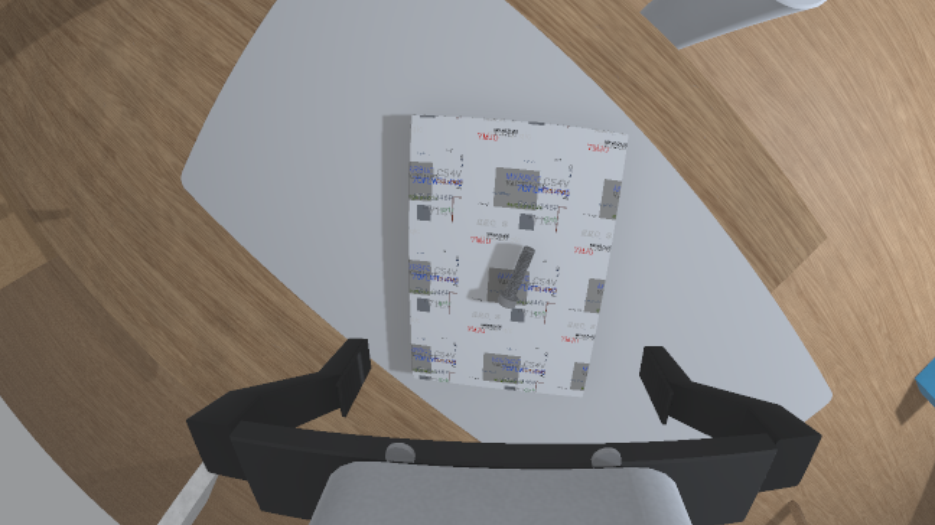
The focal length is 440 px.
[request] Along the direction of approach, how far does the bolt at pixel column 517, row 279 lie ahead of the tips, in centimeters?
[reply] 22.1 cm.
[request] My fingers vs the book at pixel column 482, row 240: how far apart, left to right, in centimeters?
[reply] 2.2 cm left.
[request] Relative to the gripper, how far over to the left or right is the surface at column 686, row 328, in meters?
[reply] 0.160 m right.
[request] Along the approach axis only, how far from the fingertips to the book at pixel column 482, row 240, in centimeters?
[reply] 23.4 cm.
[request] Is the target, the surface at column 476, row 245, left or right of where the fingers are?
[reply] Left.
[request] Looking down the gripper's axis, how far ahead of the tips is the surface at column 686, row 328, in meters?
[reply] 0.238 m.
